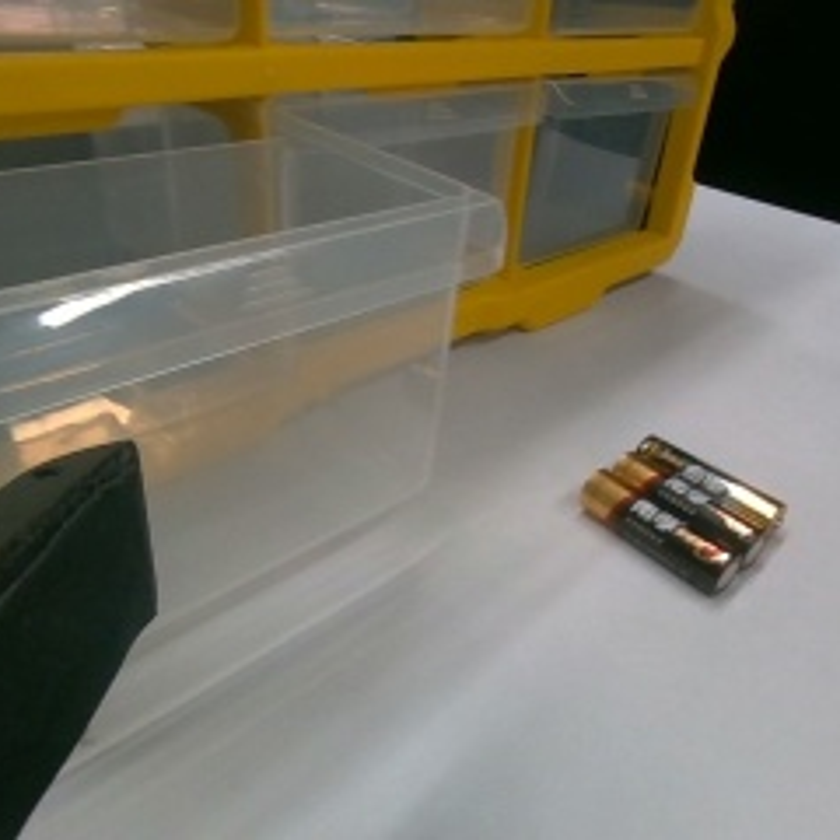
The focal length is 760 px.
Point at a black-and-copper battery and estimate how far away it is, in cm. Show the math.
Pixel: (642, 519)
Edge pixels: (585, 486), (729, 579)
Span in the image = √((729 − 585)² + (579 − 486)²) = 171 px
Actual span ≈ 5.0 cm
Depth = focal length × actual span / span in the image = 760 × 5.0 / 171 = 22.2 cm
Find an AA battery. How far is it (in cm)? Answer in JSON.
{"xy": [642, 474], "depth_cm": 23.9}
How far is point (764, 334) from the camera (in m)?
0.366
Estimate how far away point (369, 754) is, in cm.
16.3
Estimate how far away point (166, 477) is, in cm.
13.6
